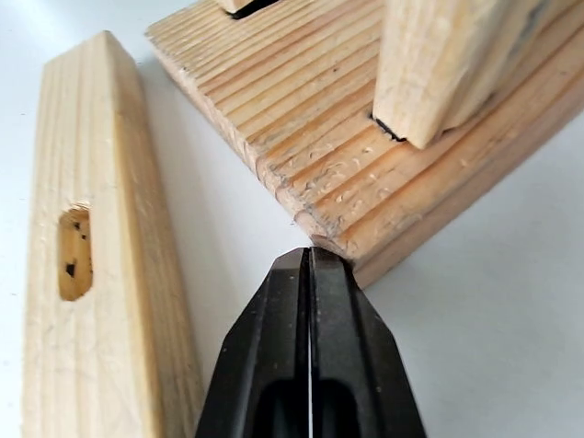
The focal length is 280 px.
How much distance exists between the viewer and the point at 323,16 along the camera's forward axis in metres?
0.145

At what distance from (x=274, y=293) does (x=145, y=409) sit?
0.141 ft

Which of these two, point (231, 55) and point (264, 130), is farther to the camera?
point (231, 55)

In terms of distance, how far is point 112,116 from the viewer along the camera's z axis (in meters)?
0.134

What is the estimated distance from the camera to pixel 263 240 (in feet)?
0.378

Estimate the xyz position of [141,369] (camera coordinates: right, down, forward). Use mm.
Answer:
(-40, 40, 73)

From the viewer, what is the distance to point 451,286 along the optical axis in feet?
0.311

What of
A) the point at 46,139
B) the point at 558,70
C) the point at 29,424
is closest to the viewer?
the point at 29,424

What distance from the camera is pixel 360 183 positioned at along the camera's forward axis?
0.296 ft

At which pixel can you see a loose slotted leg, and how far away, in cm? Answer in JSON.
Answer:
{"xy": [98, 227], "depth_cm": 10.2}

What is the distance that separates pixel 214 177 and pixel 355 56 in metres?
0.083

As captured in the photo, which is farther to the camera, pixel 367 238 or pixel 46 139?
pixel 46 139

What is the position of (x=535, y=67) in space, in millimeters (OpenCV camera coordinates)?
(87, -54, 100)

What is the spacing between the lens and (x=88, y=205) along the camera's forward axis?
109mm

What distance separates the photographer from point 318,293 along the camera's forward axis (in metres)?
0.068

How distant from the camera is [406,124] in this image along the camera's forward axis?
0.299 ft

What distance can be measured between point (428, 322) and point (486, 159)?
56 mm
